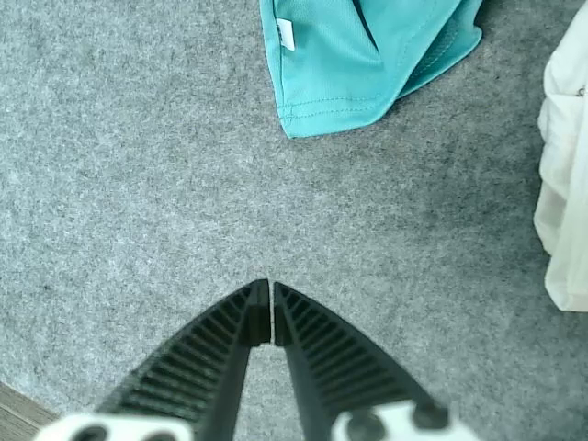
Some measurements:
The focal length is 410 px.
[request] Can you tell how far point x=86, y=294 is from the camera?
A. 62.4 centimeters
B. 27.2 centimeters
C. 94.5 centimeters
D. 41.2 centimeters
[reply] B
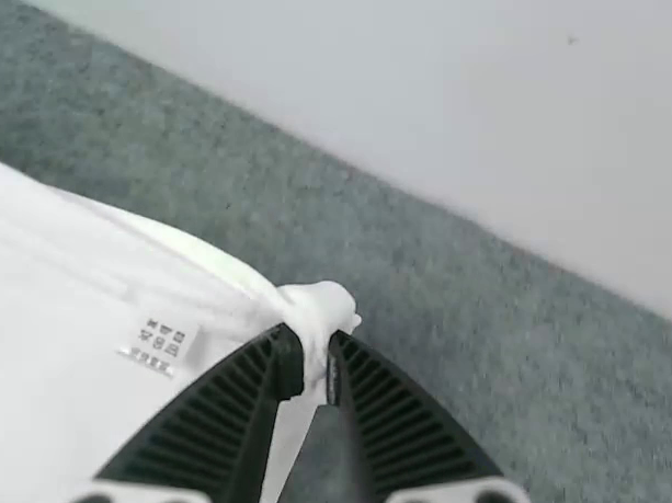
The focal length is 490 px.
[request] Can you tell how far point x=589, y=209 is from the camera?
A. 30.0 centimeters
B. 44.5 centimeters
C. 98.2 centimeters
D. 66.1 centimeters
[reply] A
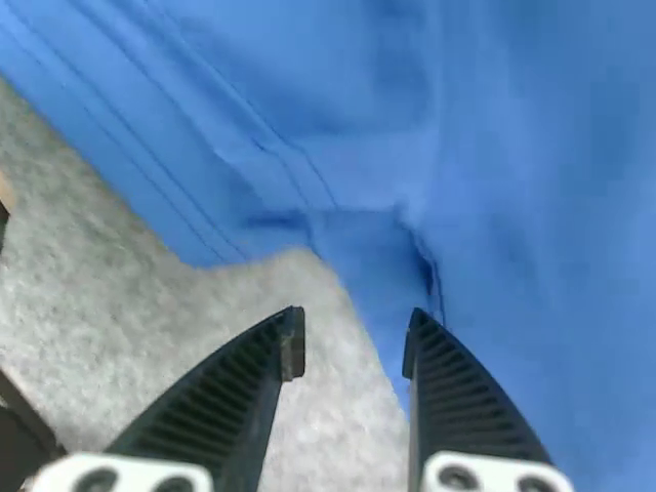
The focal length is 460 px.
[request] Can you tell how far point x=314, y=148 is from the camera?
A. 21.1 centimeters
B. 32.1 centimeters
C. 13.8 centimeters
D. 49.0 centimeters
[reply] C
